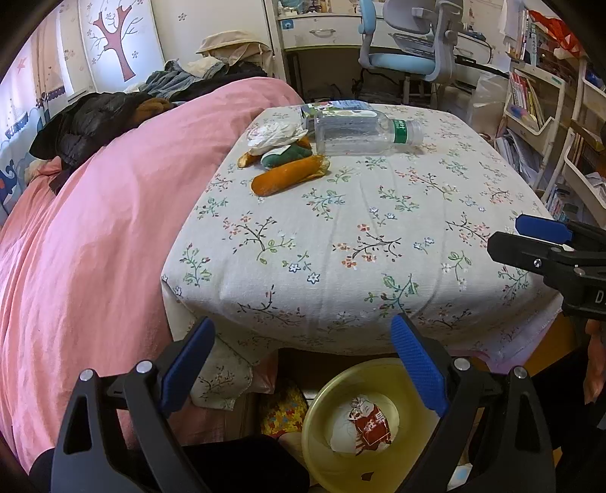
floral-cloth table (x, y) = [371, 212]
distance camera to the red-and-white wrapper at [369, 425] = 38.5 centimetres
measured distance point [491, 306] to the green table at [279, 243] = No green table visible
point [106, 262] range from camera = 18.0 centimetres
